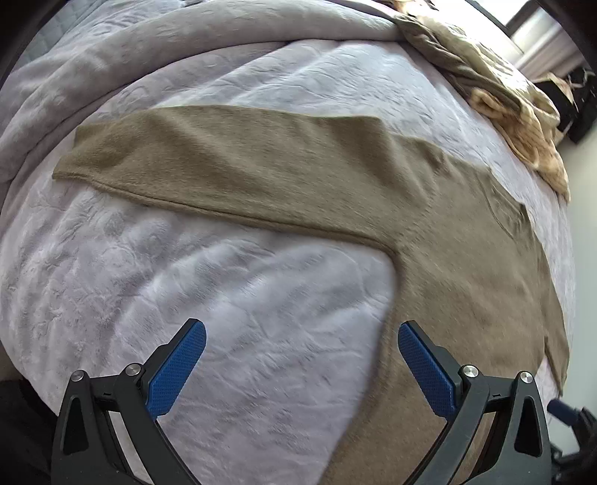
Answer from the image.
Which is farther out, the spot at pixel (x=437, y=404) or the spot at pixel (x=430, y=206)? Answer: the spot at pixel (x=430, y=206)
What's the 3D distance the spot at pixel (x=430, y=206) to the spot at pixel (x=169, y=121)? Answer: 283mm
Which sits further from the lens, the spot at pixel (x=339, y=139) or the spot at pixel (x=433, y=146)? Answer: the spot at pixel (x=433, y=146)
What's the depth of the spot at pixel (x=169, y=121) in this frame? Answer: 171mm
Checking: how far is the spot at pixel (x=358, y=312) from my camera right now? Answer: 178mm
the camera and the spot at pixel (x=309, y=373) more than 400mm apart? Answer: no
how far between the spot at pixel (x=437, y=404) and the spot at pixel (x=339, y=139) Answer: 221mm
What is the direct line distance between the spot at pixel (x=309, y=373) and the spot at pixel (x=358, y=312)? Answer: 62mm
